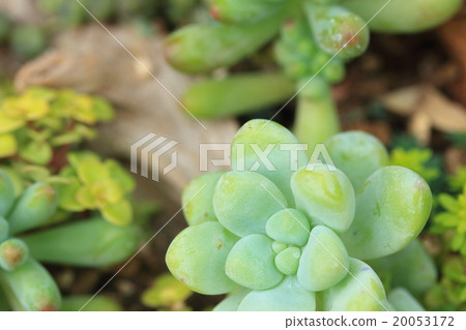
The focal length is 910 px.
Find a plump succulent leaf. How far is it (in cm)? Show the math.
Location: (84, 243)
Opposite edges: (28, 245), (140, 241)
Apparent span = √((140 − 28)² + (245 − 241)²) = 112 px
True span ≈ 3.0 cm
Depth = focal length × true span ÷ apparent span = 910 × 3.0 ÷ 112 = 24.4 cm
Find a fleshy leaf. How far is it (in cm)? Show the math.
Location: (388, 213)
Opposite edges: (355, 257), (416, 174)
Apparent span = √((416 − 355)² + (257 − 174)²) = 103 px
True span ≈ 2.3 cm
Depth = focal length × true span ÷ apparent span = 910 × 2.3 ÷ 103 = 20.3 cm
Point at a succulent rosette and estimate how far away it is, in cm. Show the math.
Location: (297, 223)
Opposite edges: (169, 248), (430, 197)
Apparent span = √((430 − 169)² + (248 − 197)²) = 266 px
True span ≈ 5.9 cm
Depth = focal length × true span ÷ apparent span = 910 × 5.9 ÷ 266 = 20.2 cm
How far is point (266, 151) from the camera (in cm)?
20.6
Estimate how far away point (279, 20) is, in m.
0.260
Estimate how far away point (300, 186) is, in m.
0.191
